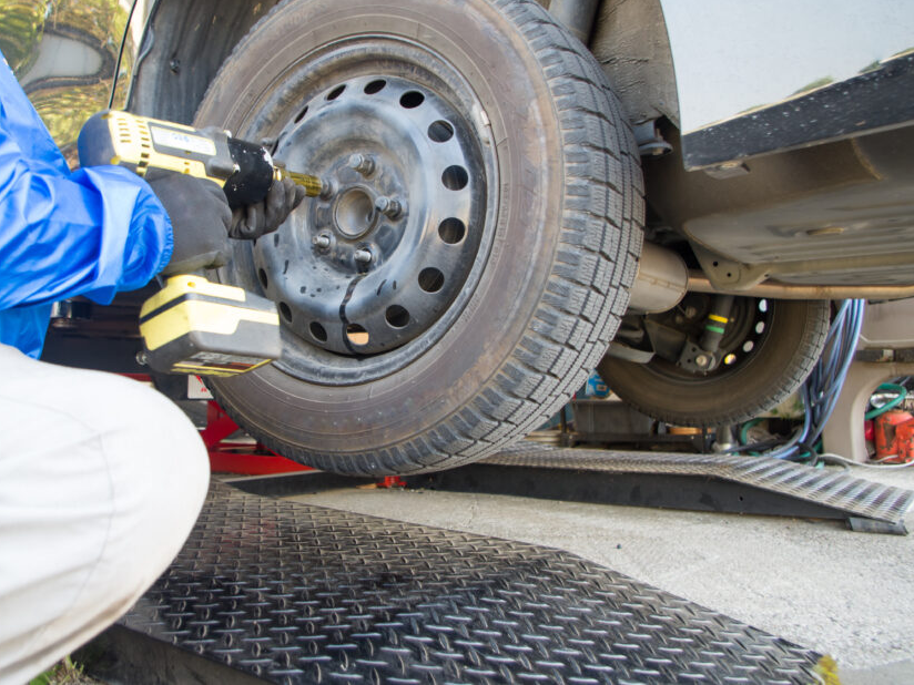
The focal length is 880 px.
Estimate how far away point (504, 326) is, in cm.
91.2
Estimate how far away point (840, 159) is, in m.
0.826
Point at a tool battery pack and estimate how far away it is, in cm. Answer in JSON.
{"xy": [209, 328], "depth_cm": 80.5}
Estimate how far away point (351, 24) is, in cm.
106.4
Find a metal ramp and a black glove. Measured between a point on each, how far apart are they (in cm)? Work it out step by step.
Metal ramp: pixel (683, 484), depth: about 142.4 cm
Black glove: pixel (193, 221), depth: about 83.8 cm
Gap across the image: about 77.0 cm
Depth gap = 142.4 - 83.8 = 58.6 cm
Total distance = sqrt(gap across the image^2 + depth gap^2) = sqrt(77.0^2 + 58.6^2) = 96.8 cm
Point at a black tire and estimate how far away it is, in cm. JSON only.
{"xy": [519, 228], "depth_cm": 91.9}
